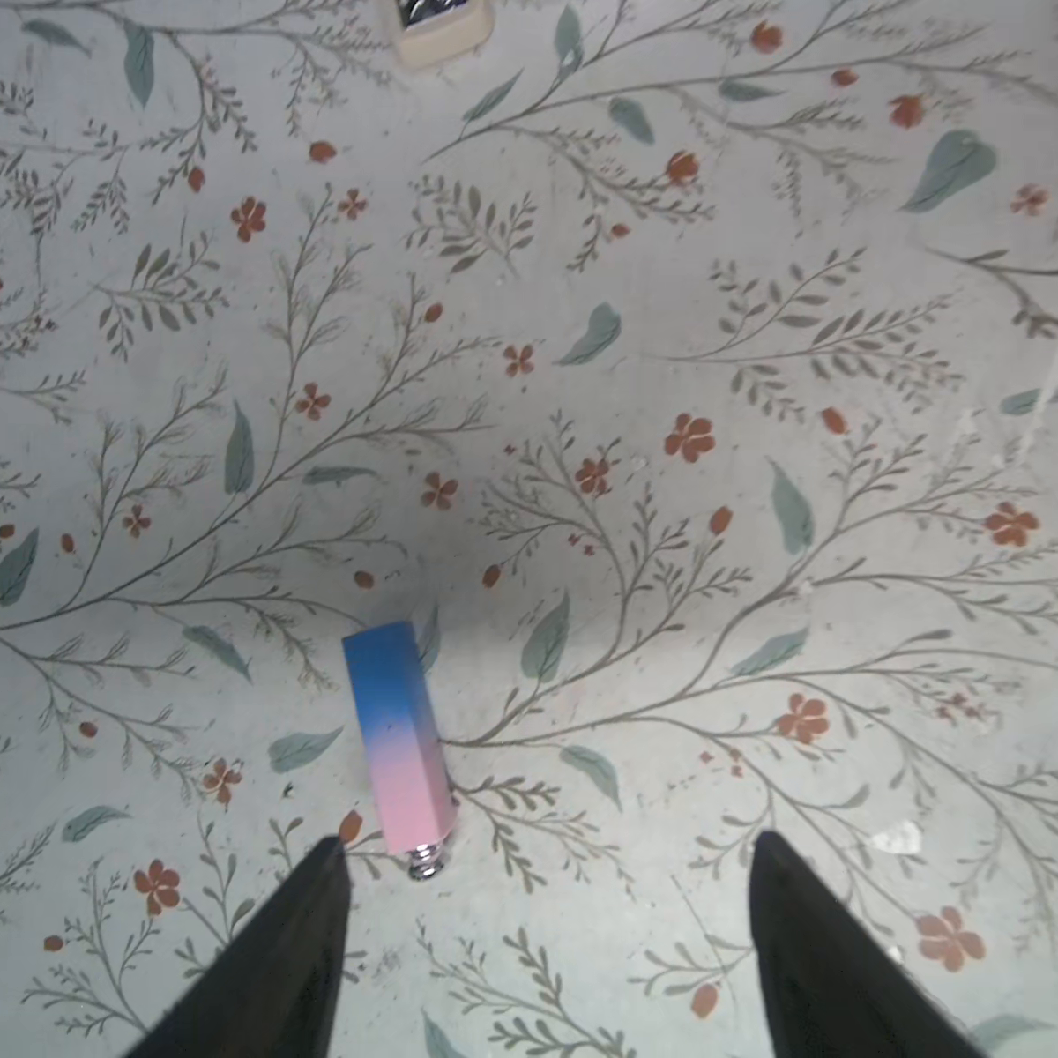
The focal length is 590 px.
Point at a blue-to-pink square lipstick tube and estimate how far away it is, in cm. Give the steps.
Position in the image: (388, 681)
Edges: (376, 628), (430, 876)
Size in the image = √((430 - 376)² + (876 - 628)²) = 254 px
Actual size ≈ 8.4 cm
Distance from the camera = focal length × actual size / size in the image = 590 × 8.4 / 254 = 19.5 cm
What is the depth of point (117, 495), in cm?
24.2
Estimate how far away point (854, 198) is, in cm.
20.4
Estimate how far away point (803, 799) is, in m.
0.192
